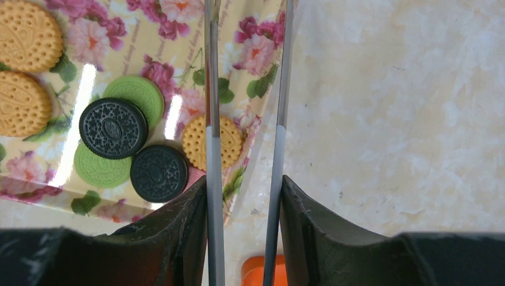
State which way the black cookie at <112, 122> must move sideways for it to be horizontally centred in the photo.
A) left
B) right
B

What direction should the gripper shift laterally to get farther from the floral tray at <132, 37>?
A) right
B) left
A

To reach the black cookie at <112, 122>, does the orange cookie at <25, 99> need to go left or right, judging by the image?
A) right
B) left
A

